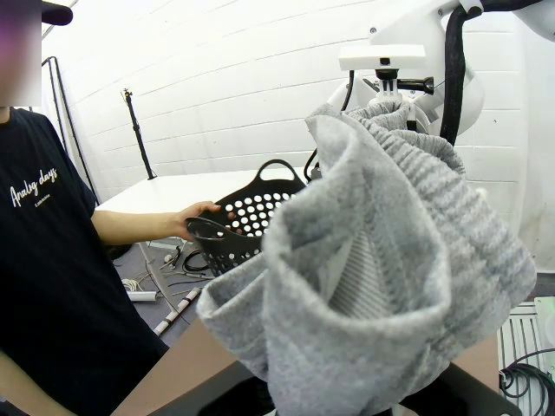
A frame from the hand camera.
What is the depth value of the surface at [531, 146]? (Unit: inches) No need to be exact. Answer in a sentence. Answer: From the lens, the surface at [531, 146] is about 46 inches away.
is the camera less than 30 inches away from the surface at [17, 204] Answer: yes
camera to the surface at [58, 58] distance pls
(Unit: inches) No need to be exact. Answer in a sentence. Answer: In this image, the depth of the surface at [58, 58] is roughly 84 inches.
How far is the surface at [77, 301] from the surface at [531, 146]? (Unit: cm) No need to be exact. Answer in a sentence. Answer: The 3D distance between the surface at [77, 301] and the surface at [531, 146] comes to 182 centimeters.
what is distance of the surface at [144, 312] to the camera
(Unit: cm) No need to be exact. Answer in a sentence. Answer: The surface at [144, 312] sits 194 centimeters from the camera.
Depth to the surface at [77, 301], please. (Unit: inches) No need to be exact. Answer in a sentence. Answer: Seen from the camera, the surface at [77, 301] lies at a depth of 18 inches.
